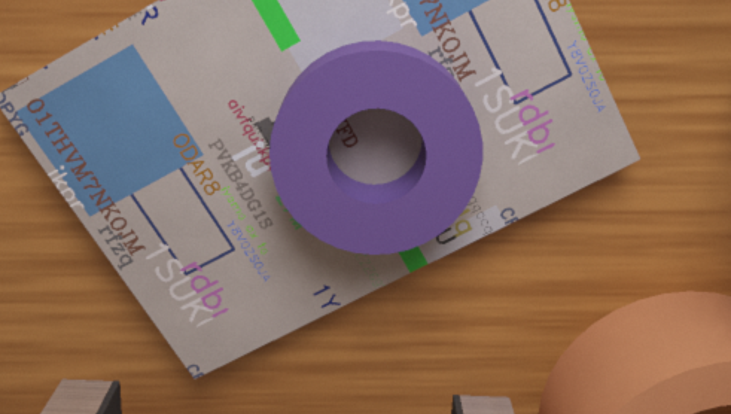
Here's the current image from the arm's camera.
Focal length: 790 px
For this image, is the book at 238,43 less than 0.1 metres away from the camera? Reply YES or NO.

NO

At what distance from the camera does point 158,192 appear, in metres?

0.275 metres

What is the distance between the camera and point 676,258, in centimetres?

29.7 centimetres

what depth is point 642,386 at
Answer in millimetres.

263 millimetres

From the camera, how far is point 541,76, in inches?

10.3 inches

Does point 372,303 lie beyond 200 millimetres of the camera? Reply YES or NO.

YES

